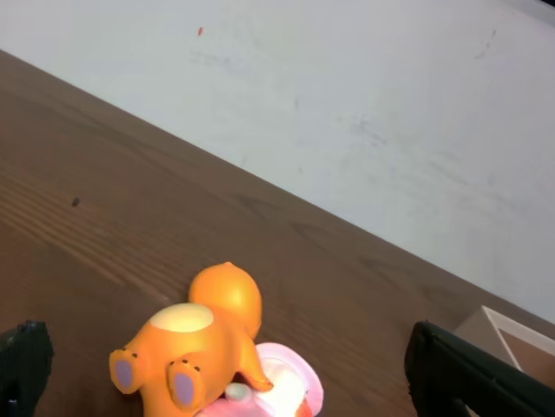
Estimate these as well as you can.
<question>Approach-axis distance from fingertips to the pink-white toy at pixel column 293, row 400, please. Round it. Spell it out.</question>
<answer>nine centimetres</answer>
<question>fingertips—the orange toy at pixel column 187, row 352 distance? Round it. Spell it out.</question>
<answer>thirteen centimetres</answer>
<question>Is the pink-white toy at pixel column 293, row 400 sitting left or right of the fingertips?</question>
<answer>right</answer>
<question>Operator here: in the gripper camera, should I jog up or down to aim at the pink-white toy at pixel column 293, row 400?</question>
<answer>down</answer>
